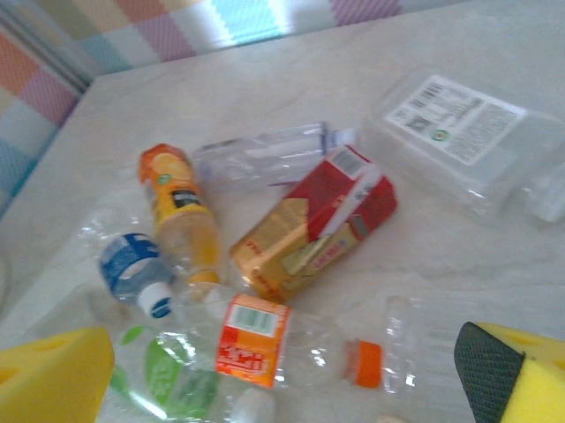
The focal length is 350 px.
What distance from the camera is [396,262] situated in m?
0.29

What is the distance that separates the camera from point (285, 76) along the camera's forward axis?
472mm

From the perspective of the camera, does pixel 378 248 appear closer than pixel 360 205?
No

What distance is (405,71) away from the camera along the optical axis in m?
0.39

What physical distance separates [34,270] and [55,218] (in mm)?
88

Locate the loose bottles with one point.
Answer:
(190,221)

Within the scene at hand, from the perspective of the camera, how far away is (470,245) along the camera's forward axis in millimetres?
271

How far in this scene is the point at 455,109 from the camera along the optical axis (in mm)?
276

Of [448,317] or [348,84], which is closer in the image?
[448,317]

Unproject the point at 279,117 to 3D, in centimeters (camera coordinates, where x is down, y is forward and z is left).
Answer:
(-12.0, 43.7, -0.1)

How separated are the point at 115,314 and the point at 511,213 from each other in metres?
0.41

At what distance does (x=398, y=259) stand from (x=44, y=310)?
44.5 cm

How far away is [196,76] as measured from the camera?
0.57 metres

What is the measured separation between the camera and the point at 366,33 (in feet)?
1.45

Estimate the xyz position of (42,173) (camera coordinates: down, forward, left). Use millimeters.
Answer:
(-74, 639, 438)

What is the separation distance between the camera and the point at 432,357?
0.25 metres

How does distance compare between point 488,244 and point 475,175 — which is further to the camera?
point 488,244

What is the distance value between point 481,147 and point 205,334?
0.24 m
